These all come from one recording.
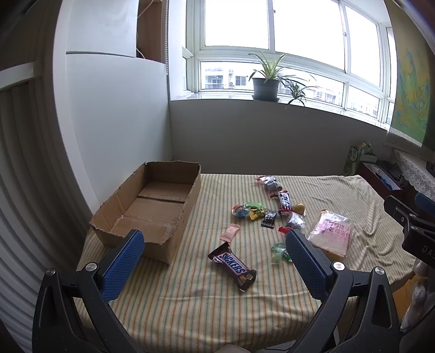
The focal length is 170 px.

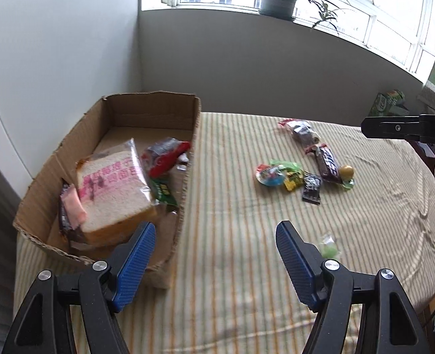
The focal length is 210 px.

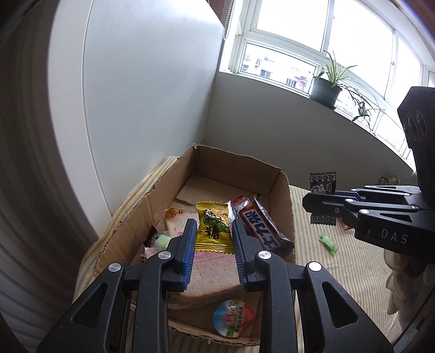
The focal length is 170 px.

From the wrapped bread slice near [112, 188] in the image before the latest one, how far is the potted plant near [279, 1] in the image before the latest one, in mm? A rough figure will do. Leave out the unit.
772
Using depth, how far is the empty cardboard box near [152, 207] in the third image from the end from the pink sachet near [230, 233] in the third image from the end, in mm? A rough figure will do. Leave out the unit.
190
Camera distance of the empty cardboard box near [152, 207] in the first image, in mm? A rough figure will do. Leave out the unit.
372
